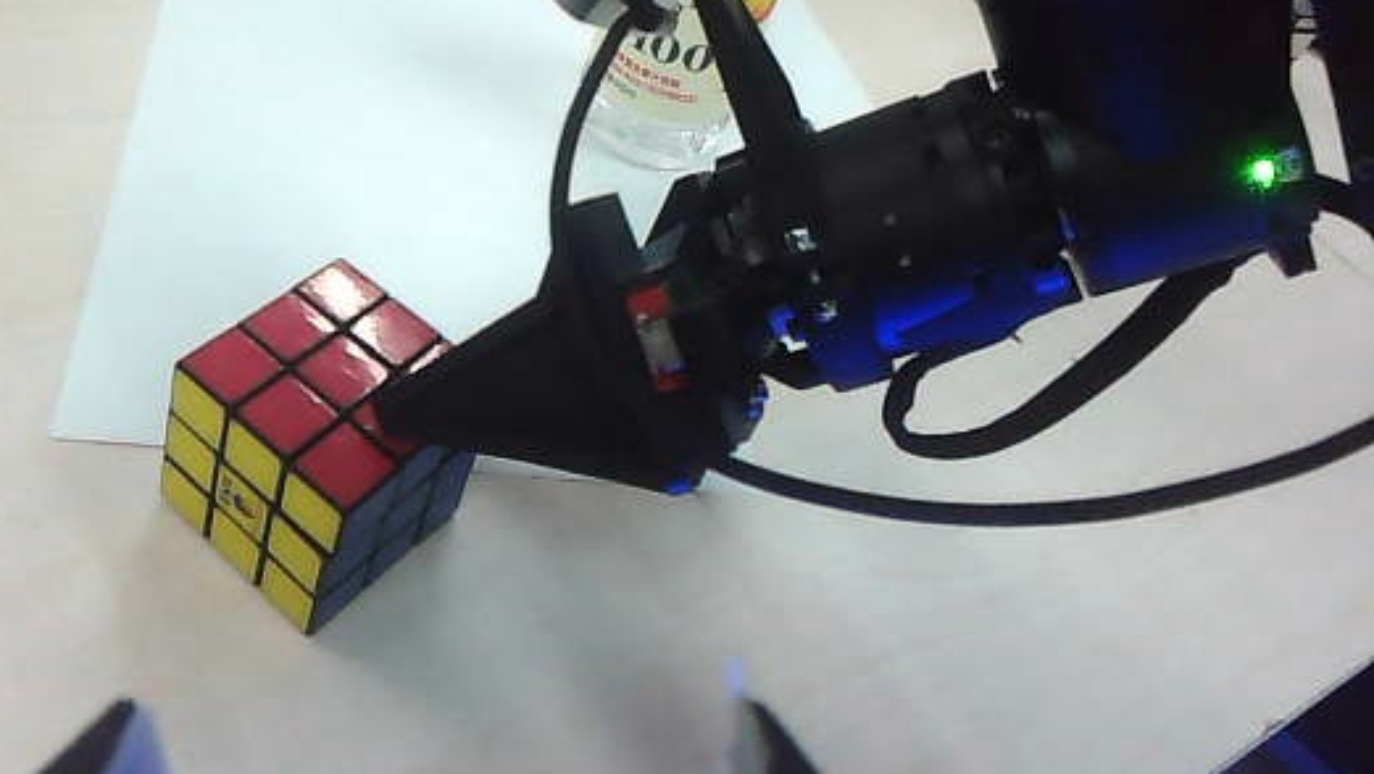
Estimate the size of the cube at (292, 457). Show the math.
Real size ≈ 7.9 cm
Edges: (204, 533), (436, 335)
Size in pixels = √((436 − 204)² + (533 − 335)²) = 305 px
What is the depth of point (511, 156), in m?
0.468
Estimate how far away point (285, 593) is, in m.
0.303
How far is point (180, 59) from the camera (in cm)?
45.7
